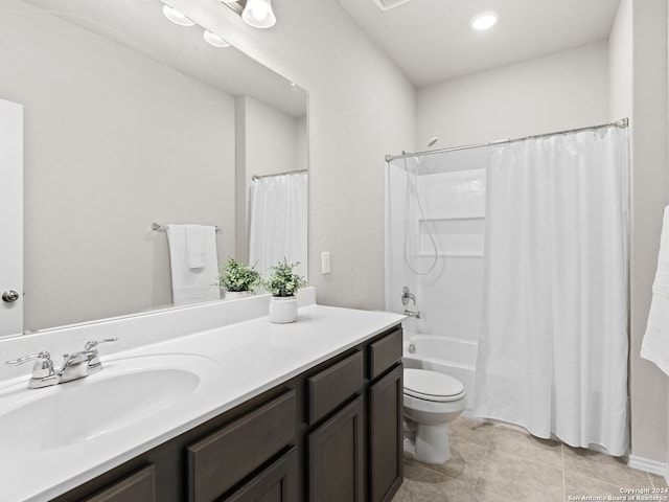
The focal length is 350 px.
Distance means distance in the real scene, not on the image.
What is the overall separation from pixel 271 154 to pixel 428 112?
83.3 inches

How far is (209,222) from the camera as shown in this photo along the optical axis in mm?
1429

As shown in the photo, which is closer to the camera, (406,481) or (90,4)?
(90,4)

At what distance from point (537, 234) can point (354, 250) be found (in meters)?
1.12

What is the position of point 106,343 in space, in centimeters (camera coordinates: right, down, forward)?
(-69, 28, 105)

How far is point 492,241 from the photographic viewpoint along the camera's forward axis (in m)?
2.26

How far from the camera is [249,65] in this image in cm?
155

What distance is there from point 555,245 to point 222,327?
1.92 metres

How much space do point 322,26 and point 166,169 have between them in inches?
53.2

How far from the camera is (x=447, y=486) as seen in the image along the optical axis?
5.71 feet

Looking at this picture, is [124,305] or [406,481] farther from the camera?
[406,481]

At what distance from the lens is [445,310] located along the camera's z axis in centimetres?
306

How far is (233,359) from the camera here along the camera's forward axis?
1016mm

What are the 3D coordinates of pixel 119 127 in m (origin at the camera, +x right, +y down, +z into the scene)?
(-0.69, -0.40, 1.12)

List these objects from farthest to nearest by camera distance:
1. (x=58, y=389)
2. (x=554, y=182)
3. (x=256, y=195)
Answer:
1. (x=554, y=182)
2. (x=256, y=195)
3. (x=58, y=389)

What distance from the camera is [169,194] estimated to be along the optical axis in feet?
4.16

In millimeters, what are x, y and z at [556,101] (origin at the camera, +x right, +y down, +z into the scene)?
(1733, -1162, 2732)

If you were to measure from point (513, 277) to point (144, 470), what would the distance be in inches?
84.9

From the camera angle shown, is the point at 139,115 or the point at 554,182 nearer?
the point at 139,115

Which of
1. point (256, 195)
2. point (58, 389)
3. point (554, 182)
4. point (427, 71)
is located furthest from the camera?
point (427, 71)

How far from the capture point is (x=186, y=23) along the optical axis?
132 centimetres

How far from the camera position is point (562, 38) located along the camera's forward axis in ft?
8.30

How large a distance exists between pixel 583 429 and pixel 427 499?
1.03 metres
